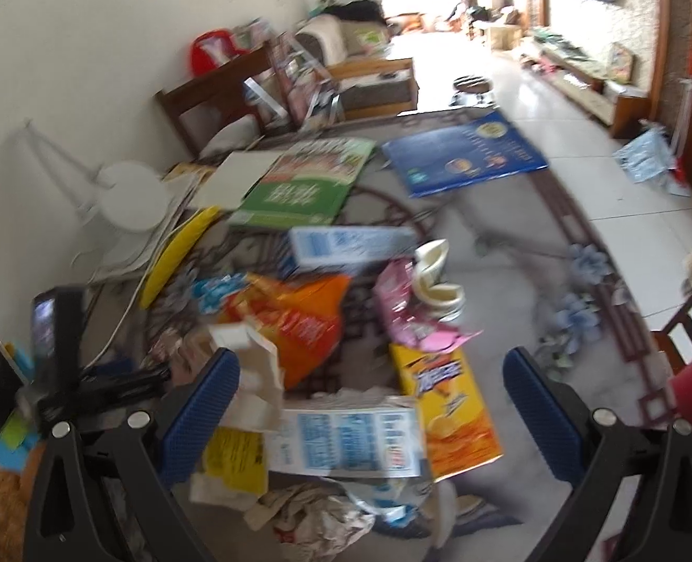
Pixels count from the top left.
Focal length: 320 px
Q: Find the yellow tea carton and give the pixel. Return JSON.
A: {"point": [444, 414]}
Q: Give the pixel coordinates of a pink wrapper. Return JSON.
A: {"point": [406, 305]}
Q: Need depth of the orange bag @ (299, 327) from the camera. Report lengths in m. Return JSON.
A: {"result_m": 0.273}
